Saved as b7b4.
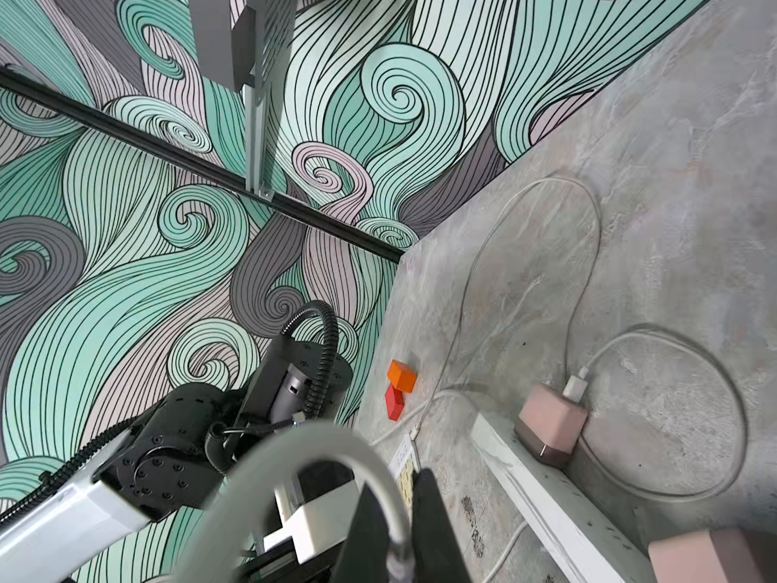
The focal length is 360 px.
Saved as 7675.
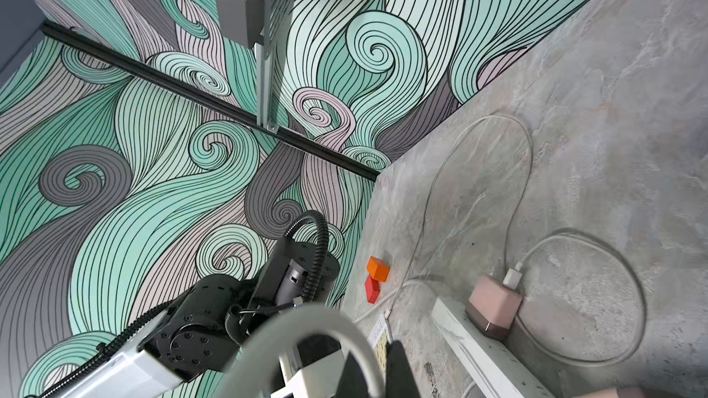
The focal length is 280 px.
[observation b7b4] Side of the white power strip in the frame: right.
